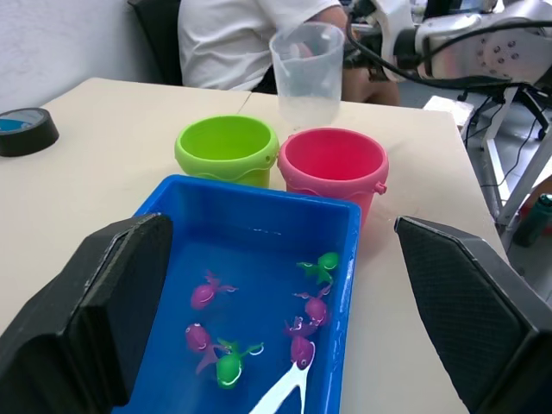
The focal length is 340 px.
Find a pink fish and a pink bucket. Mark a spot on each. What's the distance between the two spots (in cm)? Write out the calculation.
Pink fish: at (198, 340), depth ≈ 26.8 cm
Pink bucket: at (332, 163), depth ≈ 42.2 cm
Gap across the image ≈ 20.6 cm
Depth gap = 42.2 − 26.8 = 15.4 cm
Total distance = √(gap across the image² + depth gap²) = √(20.6² + 15.4²) = 25.7 cm
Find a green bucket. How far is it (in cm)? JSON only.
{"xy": [233, 148], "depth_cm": 45.5}
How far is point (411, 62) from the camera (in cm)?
38.5
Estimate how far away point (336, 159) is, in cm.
42.0
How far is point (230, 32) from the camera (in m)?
0.902
